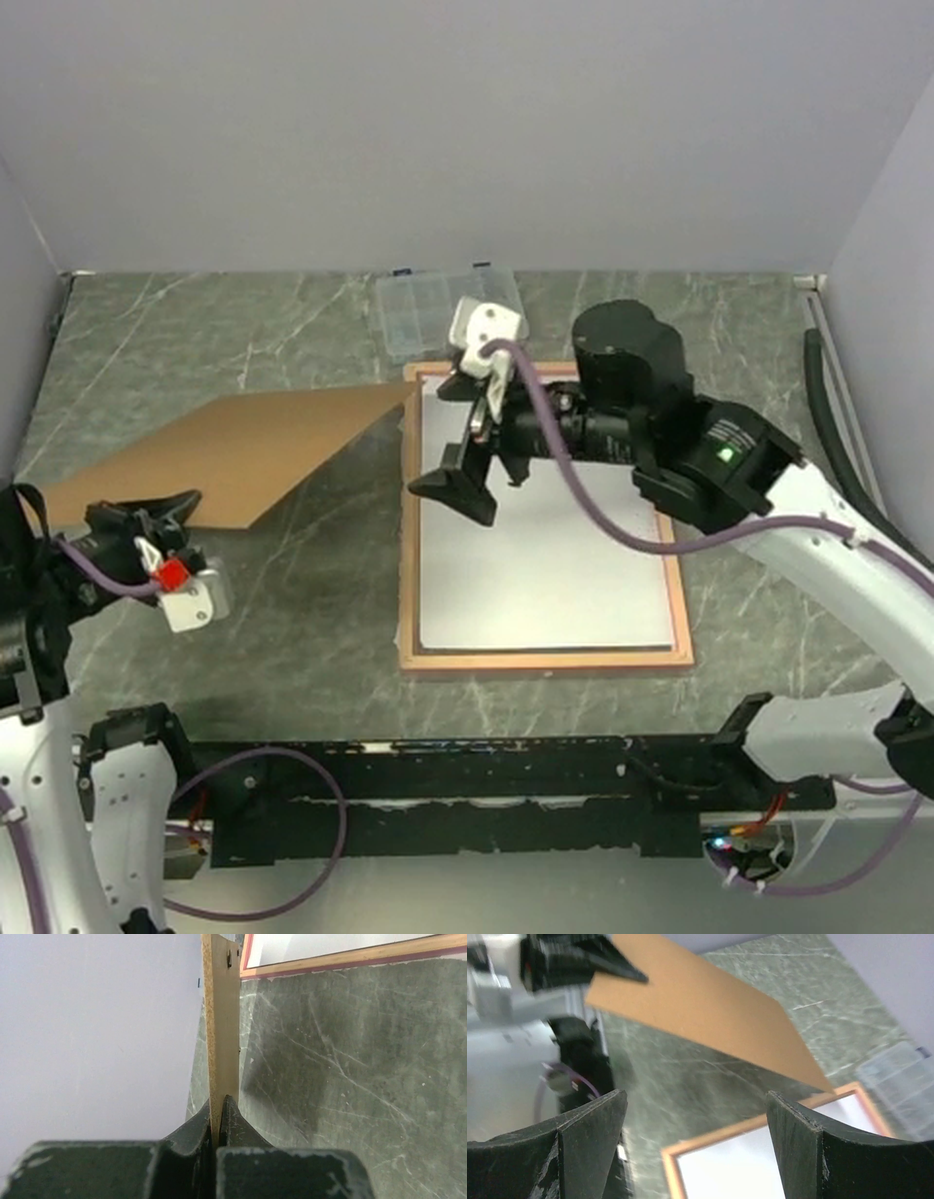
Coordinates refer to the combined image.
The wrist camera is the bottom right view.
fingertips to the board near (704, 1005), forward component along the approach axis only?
210 millimetres
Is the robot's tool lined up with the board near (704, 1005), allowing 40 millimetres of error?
nope
